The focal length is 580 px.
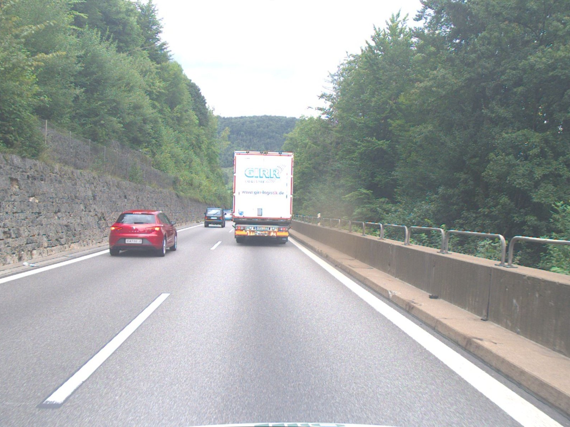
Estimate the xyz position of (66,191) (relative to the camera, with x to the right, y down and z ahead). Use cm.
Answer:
(-769, -74, 2004)

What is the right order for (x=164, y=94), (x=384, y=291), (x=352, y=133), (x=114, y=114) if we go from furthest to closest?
(x=164, y=94), (x=352, y=133), (x=114, y=114), (x=384, y=291)

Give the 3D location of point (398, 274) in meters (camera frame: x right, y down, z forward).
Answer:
(2.51, 1.30, 12.77)

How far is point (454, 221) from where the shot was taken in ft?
87.7

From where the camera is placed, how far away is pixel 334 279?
1302 centimetres

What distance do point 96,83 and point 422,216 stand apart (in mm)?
17403

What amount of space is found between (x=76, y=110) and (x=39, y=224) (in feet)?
38.3

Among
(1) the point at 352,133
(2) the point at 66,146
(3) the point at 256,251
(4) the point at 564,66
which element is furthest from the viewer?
(1) the point at 352,133

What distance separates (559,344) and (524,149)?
14541mm

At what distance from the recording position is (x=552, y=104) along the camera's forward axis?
68.3 ft

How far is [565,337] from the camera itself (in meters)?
6.00

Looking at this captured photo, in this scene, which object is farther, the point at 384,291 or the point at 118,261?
the point at 118,261

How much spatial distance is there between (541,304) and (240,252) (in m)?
15.3

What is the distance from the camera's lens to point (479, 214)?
23.6m

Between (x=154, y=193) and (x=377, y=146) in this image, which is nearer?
(x=154, y=193)

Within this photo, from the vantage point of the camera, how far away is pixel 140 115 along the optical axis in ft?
129

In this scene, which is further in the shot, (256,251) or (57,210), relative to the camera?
(256,251)

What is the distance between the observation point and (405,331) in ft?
24.9

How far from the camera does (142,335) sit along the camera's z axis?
6962mm

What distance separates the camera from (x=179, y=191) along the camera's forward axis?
51818mm

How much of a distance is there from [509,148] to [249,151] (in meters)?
10.1

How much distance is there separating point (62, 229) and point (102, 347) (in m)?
13.4

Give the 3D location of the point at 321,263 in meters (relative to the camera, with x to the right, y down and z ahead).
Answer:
(1.10, 1.43, 17.22)
